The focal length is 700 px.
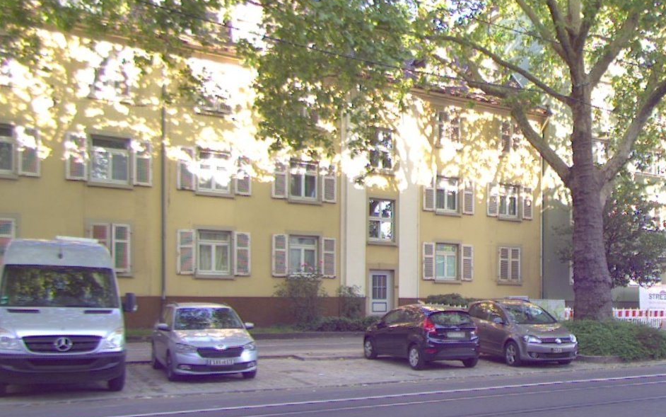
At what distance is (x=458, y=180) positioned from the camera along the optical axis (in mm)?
31748

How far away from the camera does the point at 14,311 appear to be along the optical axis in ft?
39.7

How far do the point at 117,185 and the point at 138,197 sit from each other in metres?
0.75

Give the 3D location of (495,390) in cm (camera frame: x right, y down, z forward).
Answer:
(260, 280, 1079)

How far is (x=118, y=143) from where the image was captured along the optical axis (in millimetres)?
26948

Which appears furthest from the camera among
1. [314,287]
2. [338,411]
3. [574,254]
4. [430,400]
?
[314,287]

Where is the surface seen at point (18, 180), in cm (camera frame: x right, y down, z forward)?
(-992, -71, 2519)

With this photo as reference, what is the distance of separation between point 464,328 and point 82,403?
8.15 meters

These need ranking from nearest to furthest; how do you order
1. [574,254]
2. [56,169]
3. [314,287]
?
1. [574,254]
2. [56,169]
3. [314,287]

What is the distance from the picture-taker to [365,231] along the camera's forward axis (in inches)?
1165

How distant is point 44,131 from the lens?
25.6 meters

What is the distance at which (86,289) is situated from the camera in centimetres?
1418

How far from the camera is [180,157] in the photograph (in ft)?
89.1

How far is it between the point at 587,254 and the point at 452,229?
40.4 ft

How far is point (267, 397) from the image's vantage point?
10676 mm

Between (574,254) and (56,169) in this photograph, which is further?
(56,169)

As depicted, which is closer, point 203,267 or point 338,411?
point 338,411

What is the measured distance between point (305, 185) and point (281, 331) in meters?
7.45

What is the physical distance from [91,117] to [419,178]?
12790 mm

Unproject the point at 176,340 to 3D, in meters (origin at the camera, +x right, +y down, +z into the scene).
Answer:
(-2.96, 2.45, 14.04)

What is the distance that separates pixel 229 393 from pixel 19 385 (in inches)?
157

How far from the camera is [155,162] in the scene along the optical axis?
26.8 metres
